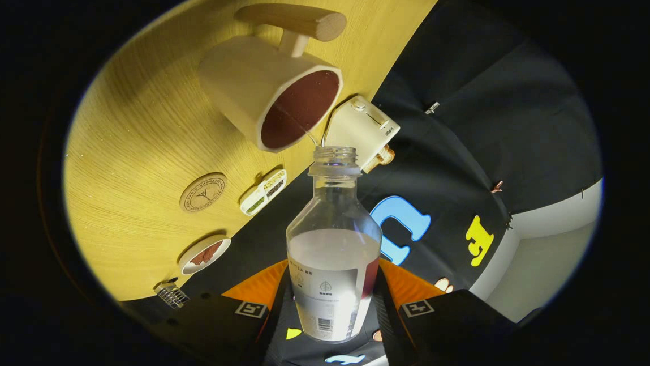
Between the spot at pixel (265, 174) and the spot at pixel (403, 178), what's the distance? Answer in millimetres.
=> 690 mm.
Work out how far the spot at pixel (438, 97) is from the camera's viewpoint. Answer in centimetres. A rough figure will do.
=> 76 cm.
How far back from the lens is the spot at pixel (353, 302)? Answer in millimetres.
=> 93 mm.
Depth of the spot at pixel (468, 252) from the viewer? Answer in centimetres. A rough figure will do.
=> 80 cm.
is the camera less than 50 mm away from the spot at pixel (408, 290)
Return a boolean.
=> False
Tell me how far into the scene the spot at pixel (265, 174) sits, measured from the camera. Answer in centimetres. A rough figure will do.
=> 40 cm.
